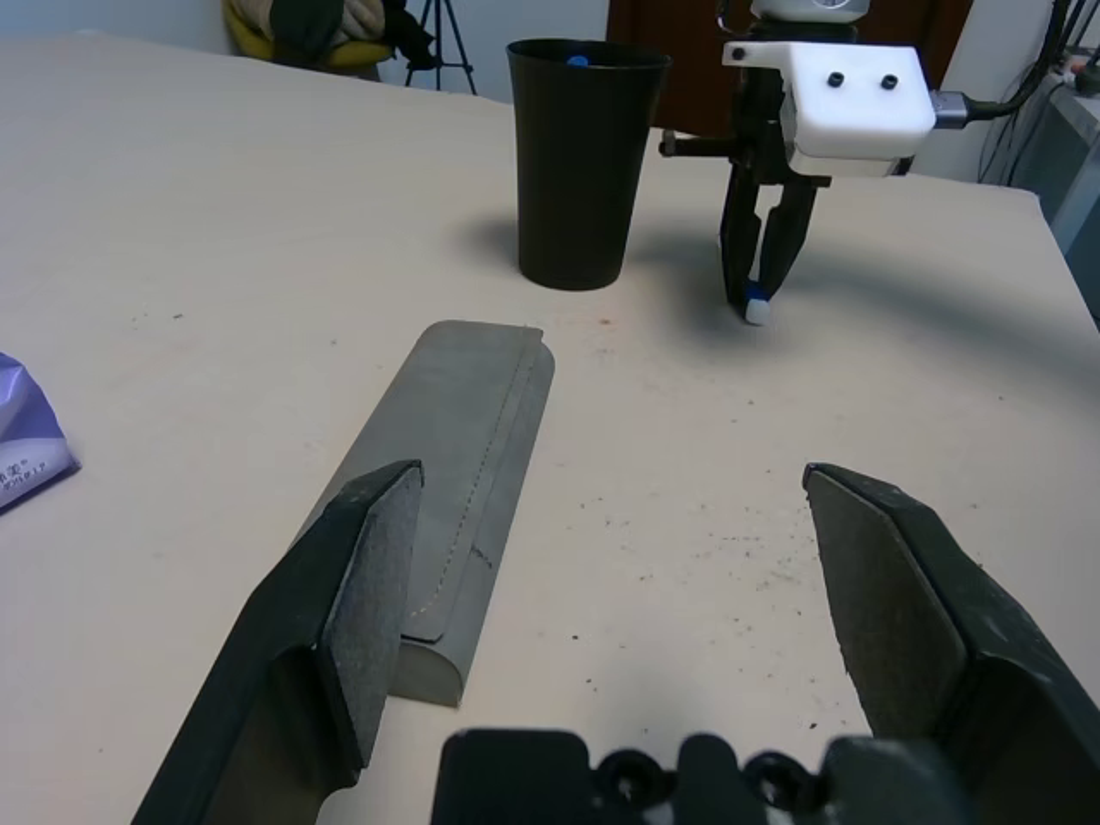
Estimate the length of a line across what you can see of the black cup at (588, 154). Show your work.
Real size ~ 13.2 cm
Edge pixels: (588, 42), (588, 287)
Apparent size = 287 - 42 = 245 px
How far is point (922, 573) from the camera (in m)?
0.083
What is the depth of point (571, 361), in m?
0.316
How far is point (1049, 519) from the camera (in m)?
0.245
